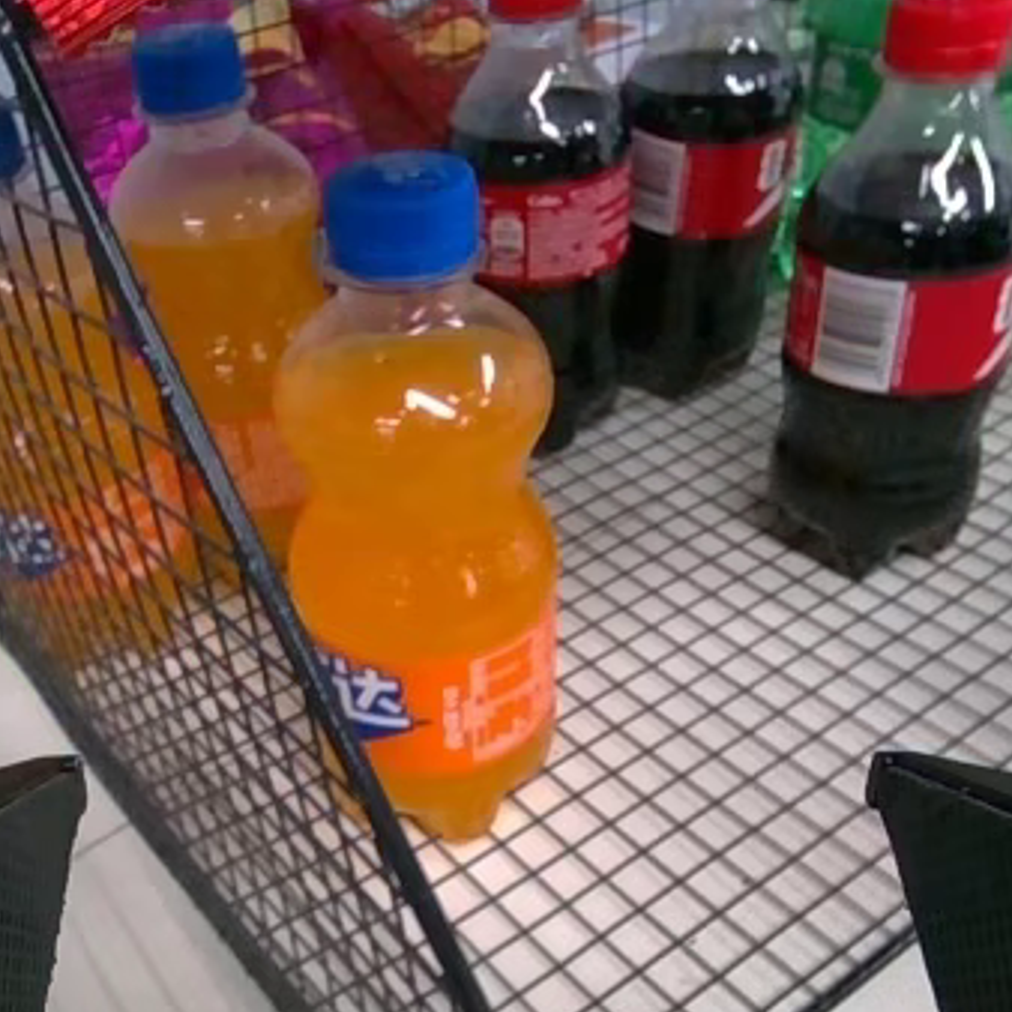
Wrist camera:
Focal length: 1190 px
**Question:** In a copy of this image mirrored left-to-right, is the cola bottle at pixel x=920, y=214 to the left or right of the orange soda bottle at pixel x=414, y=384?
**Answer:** Left.

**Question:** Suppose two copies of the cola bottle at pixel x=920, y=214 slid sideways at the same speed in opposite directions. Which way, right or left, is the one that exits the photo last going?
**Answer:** Left.

